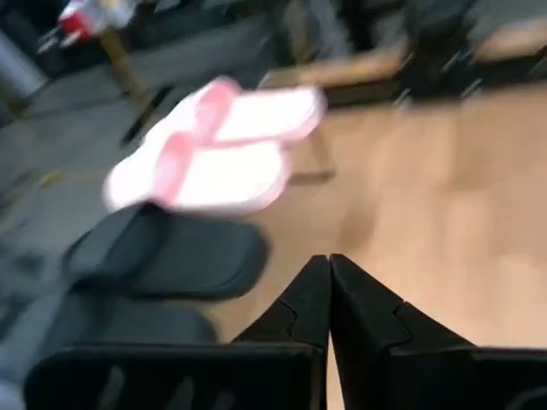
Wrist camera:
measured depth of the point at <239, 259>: 12 in
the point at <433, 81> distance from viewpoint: 23 in
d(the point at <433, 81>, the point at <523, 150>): 8 in
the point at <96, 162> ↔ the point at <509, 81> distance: 116 in
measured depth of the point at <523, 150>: 18 in
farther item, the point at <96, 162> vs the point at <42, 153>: The point at <42, 153>
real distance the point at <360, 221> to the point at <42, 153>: 147 in
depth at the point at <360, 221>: 20 in
